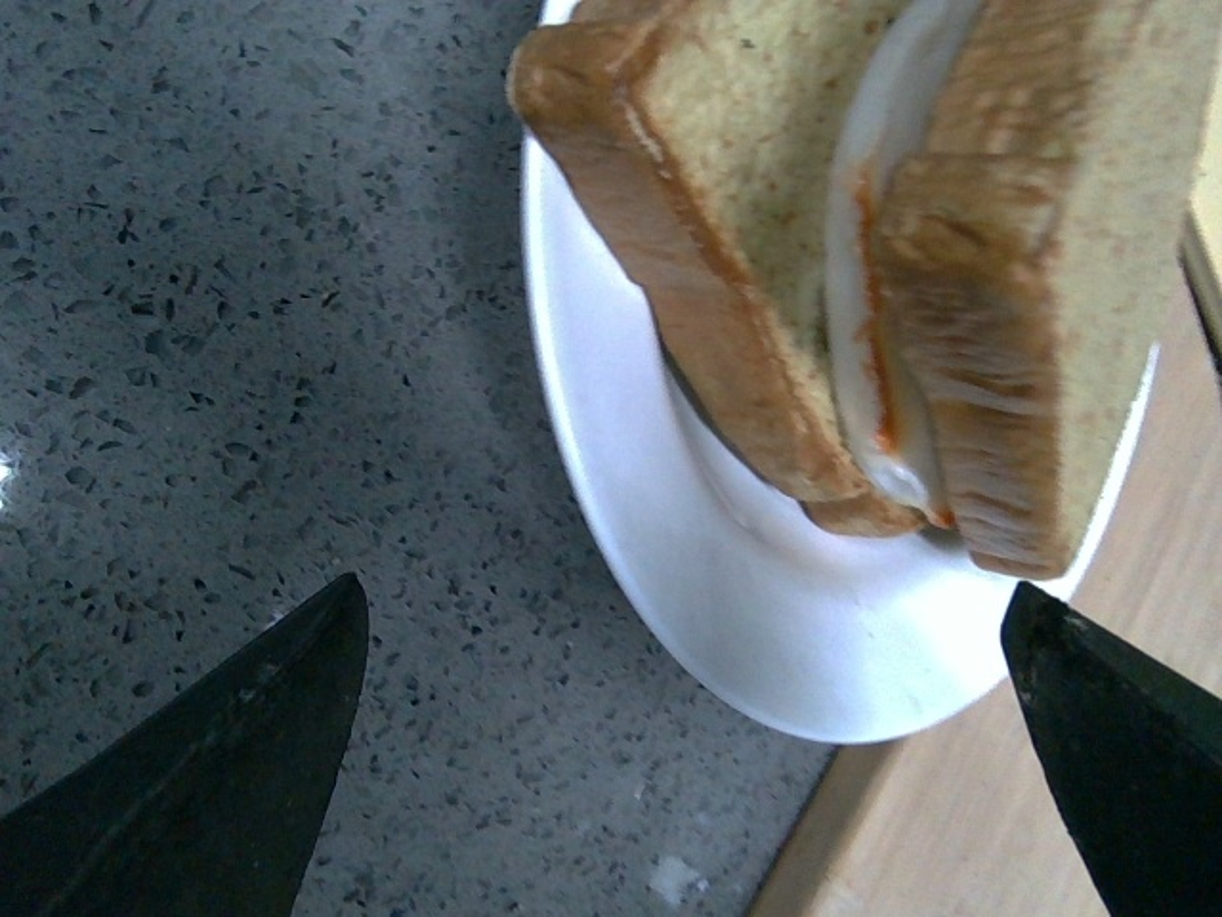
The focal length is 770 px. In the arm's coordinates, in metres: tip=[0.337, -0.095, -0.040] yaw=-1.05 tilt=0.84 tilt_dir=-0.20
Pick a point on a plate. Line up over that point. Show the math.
Plate: pixel (833, 639)
Where the gripper would land: (507, 579)
Offset right in the image ≈ 0.066 m
Offset up in the image ≈ -0.013 m
Image right, in the arm's axes = (cos(yaw), sin(yaw)) = (cos(-1.05), sin(-1.05)) = (0.498, -0.867)
Image up, in the arm's axes = (-sin(yaw), cos(yaw)) = (0.867, 0.498)
Move = offset right · image right + offset up · image up = 0.066 · (0.498, -0.867) + (-0.013) · (0.867, 0.498) = (0.022, -0.064) m
Target = tip + move = (0.337, -0.095) + (0.022, -0.064) = (0.359, -0.159) m
Length of the move = √(0.022² + (-0.064)²) = 0.068 m
Already lined up (within 0.02 m)? 0.068 ≥ 0.02, so no
